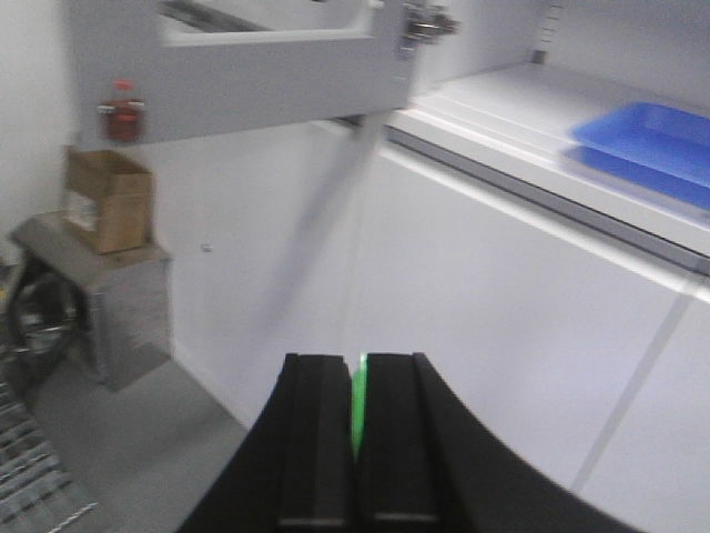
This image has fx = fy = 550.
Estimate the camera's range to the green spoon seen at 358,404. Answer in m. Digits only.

0.107

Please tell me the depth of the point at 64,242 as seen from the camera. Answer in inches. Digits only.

54.5

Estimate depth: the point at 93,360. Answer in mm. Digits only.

1495

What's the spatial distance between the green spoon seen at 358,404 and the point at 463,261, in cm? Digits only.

67.4

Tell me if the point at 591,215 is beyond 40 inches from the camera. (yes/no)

no

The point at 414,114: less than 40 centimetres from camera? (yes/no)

no

